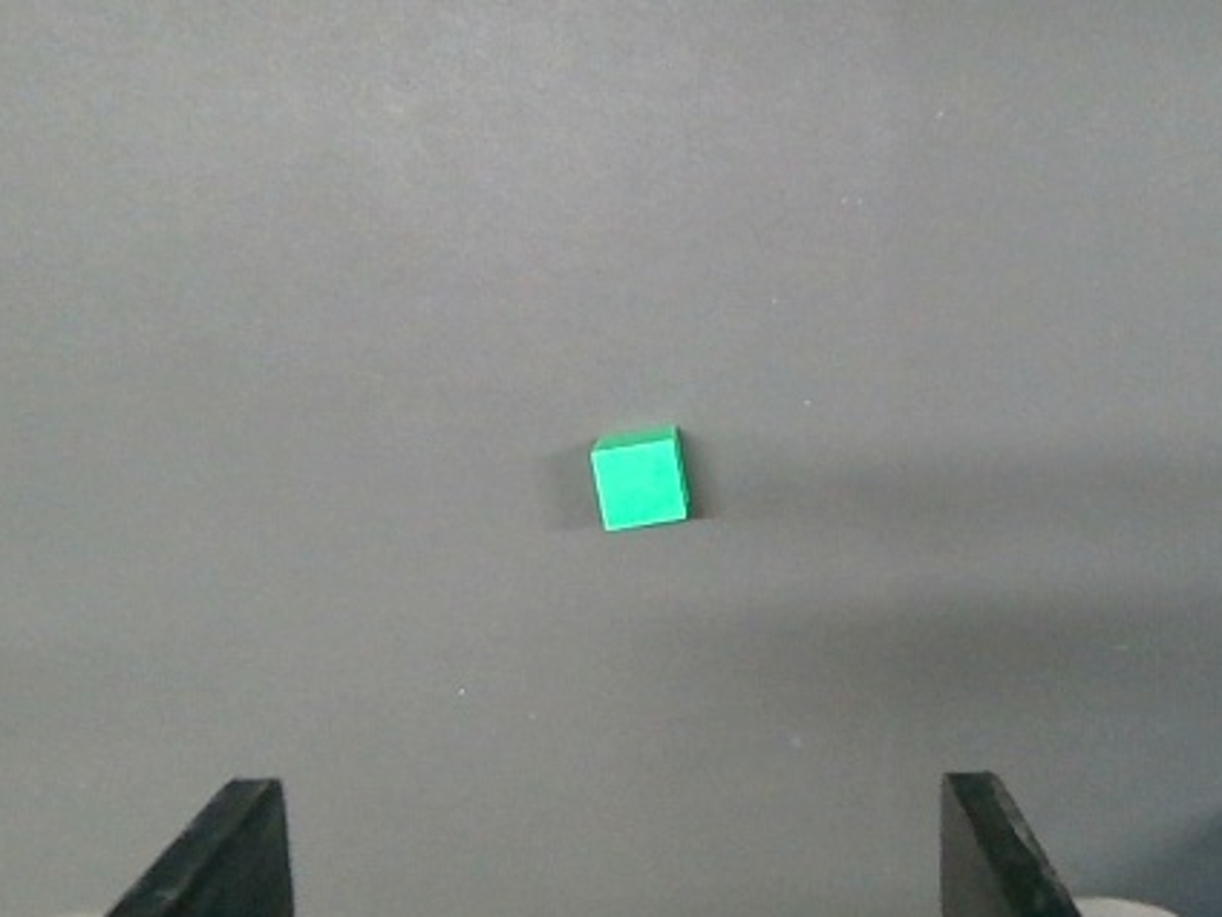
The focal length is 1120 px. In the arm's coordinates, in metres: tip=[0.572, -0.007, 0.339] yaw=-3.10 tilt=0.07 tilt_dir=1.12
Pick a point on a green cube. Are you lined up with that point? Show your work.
Green cube: at (638, 471)
Spot straight below the gripper: (691, 452)
Error right in the image ≈ -0.022 m
Error up in the image ≈ -0.005 m
Image right, in the arm's axes = (cos(yaw), sin(yaw)) = (cos(-3.10), sin(-3.10)) = (-0.999, -0.042)
Image up, in the arm's axes = (-sin(yaw), cos(yaw)) = (0.042, -0.999)
Move = error right × image right + error up × image up = -0.022 × (-0.999, -0.042) + (-0.005) × (0.042, -0.999) = (0.022, 0.006) m
Goal = tip + move = (0.572, -0.007) + (0.022, 0.006) = (0.594, -0.001) m
Length of the move = √(0.022² + 0.006²) = 0.023 m
Lined up (within 0.02 m)? 0.023 ≥ 0.02, so no
